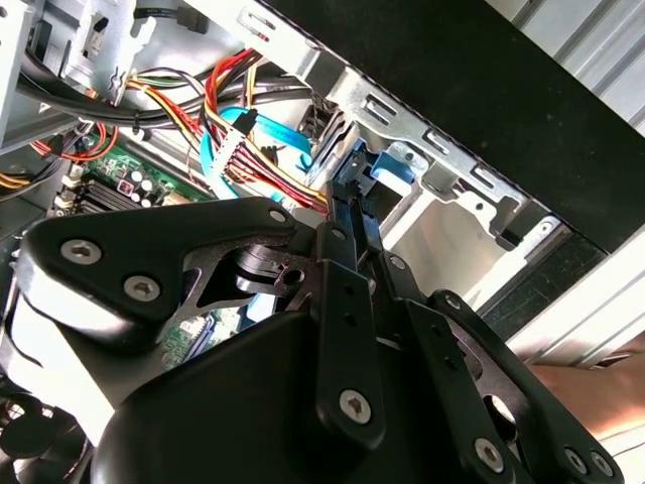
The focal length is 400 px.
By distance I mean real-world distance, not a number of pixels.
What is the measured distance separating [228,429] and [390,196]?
123 millimetres

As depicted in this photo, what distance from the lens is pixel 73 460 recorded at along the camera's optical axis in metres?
0.330

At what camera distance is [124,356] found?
0.226 feet

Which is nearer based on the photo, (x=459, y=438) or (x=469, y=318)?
(x=459, y=438)

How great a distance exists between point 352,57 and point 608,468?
0.400 ft

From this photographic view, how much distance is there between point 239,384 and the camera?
0.222 feet

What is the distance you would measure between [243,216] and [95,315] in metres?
0.045

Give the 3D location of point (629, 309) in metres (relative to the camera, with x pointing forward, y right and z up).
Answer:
(0.374, 0.292, -0.065)

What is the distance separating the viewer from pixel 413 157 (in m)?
0.152

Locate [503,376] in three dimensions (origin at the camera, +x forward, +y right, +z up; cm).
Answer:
(10.2, 4.7, -3.5)

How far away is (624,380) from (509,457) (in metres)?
0.450

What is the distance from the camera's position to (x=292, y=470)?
2.33 inches

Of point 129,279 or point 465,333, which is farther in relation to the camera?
point 465,333

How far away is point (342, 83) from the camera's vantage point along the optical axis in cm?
13.1

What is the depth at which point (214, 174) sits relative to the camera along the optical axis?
0.157m

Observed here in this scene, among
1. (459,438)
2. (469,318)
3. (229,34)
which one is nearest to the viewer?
(459,438)

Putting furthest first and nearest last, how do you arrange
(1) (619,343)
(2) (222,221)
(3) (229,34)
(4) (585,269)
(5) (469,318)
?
1. (1) (619,343)
2. (3) (229,34)
3. (4) (585,269)
4. (5) (469,318)
5. (2) (222,221)

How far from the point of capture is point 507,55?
12.0 cm

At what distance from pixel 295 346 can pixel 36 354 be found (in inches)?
1.90

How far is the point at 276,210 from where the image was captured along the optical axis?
11.3 centimetres

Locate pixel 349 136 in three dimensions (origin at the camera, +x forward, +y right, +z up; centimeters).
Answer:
(18.0, 1.3, 4.7)

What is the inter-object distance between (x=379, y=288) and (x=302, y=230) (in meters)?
0.029

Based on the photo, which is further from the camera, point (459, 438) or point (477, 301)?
point (477, 301)
